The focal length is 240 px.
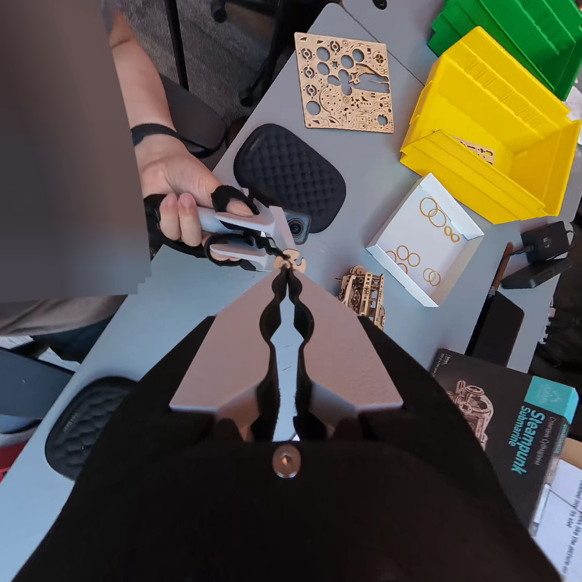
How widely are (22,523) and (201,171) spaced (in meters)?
0.467

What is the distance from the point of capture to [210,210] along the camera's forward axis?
23.5cm

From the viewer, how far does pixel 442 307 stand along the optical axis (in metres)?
0.485

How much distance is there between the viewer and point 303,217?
1.041 ft

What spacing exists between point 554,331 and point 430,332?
5.814 ft

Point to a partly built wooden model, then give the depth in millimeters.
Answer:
(362, 292), 362 millimeters

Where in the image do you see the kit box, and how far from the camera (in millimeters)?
(503,419), 350 millimeters

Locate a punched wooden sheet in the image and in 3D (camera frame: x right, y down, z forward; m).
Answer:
(346,83), at (0.102, -0.381, 0.448)

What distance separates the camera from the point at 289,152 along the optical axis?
393 mm

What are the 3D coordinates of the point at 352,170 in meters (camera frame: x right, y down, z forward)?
(0.113, -0.219, 0.444)

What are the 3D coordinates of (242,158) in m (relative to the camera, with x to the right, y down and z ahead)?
(-0.074, -0.202, 0.373)

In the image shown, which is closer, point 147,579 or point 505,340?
point 147,579

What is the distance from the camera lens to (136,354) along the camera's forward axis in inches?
13.36

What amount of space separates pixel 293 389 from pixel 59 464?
30.5 centimetres

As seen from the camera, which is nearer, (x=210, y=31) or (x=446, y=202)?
(x=446, y=202)

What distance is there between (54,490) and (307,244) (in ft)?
1.557

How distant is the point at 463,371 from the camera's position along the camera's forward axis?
419 mm

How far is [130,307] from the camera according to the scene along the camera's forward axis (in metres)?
0.340

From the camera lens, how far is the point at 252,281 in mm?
388

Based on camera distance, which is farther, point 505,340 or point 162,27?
point 162,27

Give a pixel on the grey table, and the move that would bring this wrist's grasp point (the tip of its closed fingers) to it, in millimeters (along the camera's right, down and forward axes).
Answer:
(195, 302), offset (-141, 30, 210)
